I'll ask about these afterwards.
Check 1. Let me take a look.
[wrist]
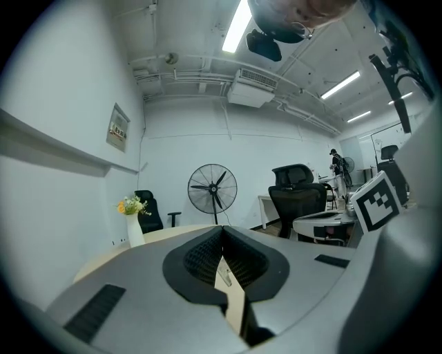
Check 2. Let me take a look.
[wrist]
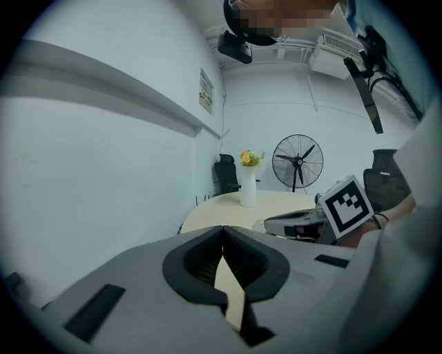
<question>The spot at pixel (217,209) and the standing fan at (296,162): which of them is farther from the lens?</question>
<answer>standing fan at (296,162)</answer>
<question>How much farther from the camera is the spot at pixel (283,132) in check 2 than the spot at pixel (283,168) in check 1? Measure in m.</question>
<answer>0.94</answer>
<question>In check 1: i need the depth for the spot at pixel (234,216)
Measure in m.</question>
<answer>2.08</answer>
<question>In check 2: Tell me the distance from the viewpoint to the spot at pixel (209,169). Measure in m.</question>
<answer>1.61</answer>
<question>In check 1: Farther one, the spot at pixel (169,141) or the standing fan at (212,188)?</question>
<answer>spot at pixel (169,141)</answer>
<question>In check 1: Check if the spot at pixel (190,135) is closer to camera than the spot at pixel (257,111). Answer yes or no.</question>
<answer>yes</answer>
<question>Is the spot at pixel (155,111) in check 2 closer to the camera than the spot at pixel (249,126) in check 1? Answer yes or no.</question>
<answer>yes</answer>
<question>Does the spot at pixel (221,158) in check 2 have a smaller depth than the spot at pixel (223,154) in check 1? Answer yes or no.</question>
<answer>yes</answer>
